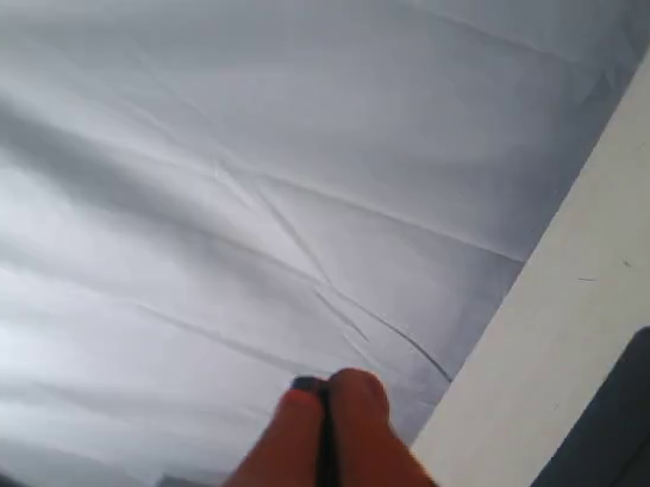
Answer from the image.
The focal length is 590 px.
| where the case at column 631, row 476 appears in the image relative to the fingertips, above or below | below |
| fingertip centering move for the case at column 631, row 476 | right by 7 in / down by 7 in |
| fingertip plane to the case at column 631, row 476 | 7 in |
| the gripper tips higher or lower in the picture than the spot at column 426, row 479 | higher |
